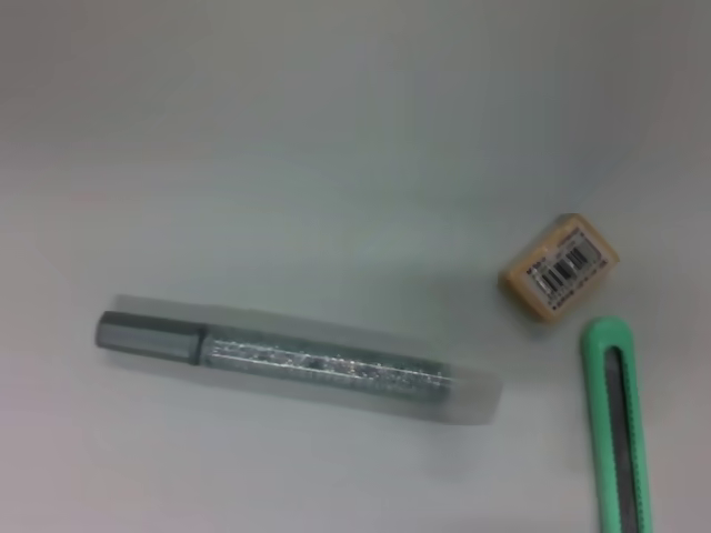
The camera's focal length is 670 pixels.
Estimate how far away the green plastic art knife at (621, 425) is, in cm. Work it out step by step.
Actual size ≈ 1.6 cm
Endpoints: (592, 429), (642, 423)
Apparent size = √((642 − 592)² + (429 − 423)²) = 50 px
Distance = focal length × actual size / apparent size = 670 × 1.6 / 50 = 21.4 cm
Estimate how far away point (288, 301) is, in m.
0.224
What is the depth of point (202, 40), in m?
0.227
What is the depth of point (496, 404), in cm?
22.6
